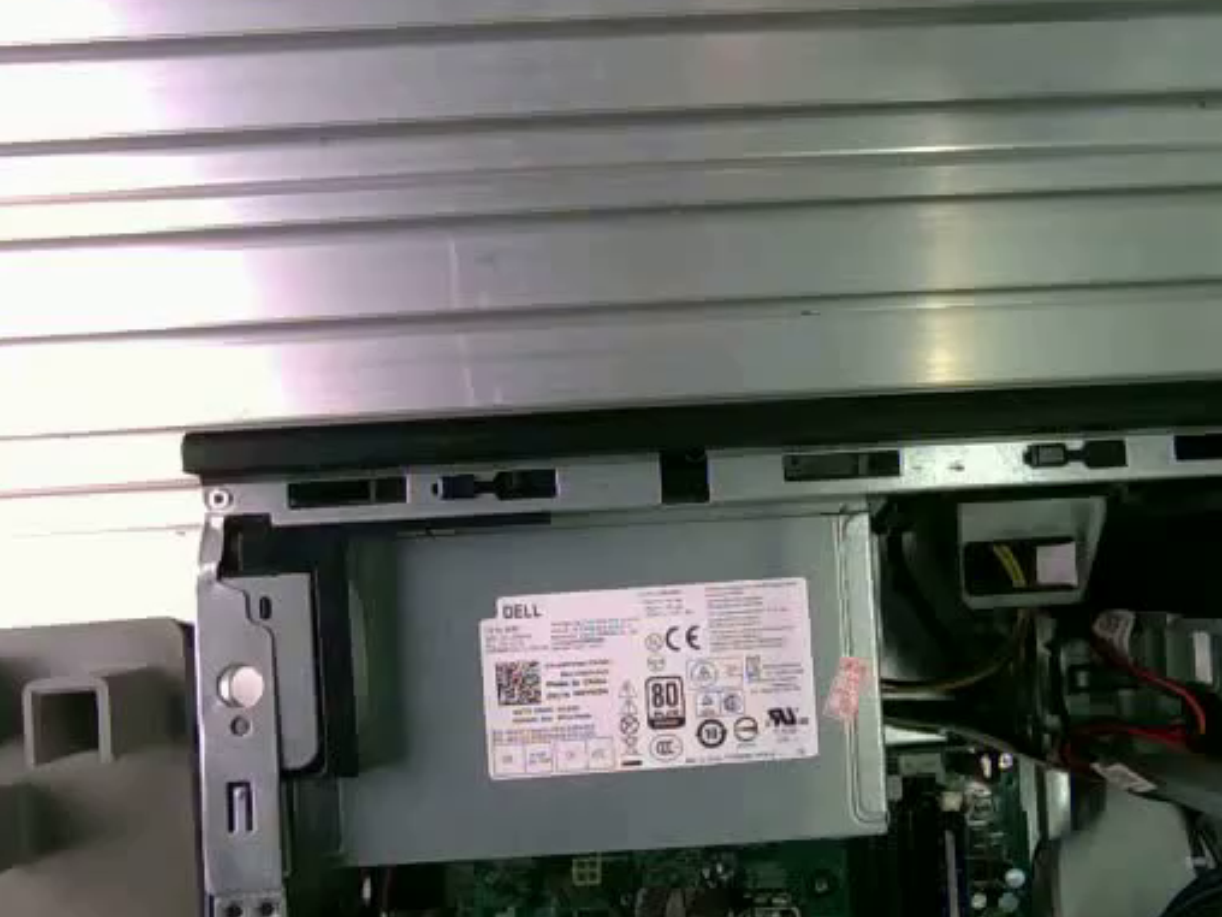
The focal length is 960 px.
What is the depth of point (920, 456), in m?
0.217
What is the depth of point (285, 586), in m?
0.210
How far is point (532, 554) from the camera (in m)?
0.223
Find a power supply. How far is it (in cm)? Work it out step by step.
Pixel: (617, 687)
Edge pixels: (361, 696), (841, 669)
Apparent span = sqrt((841 - 361)^2 + (696 - 669)^2) = 481 px
True span: about 11.2 cm
Depth = focal length * true span / apparent span = 960 * 11.2 / 481 = 22.4 cm
